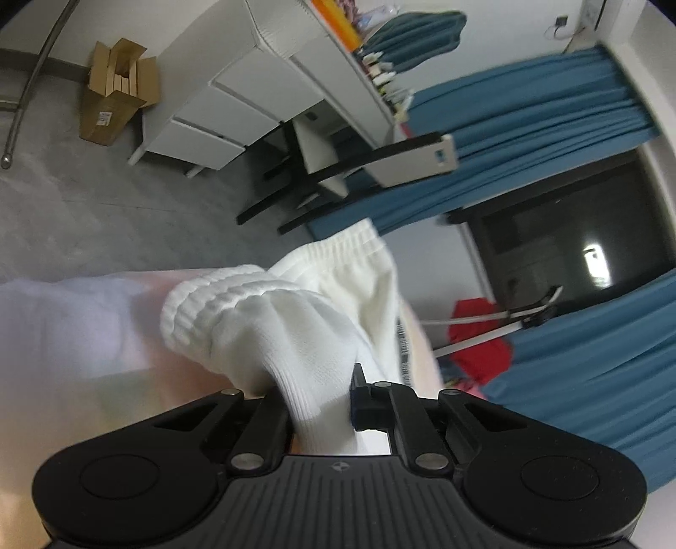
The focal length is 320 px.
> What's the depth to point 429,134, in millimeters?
Maybe 1063mm.
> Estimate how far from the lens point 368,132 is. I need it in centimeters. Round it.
Maybe 127cm.
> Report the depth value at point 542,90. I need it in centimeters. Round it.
About 143cm.
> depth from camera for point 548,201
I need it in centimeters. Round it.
The depth is 164cm.
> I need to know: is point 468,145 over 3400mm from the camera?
nope
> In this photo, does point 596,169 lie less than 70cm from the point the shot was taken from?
nope
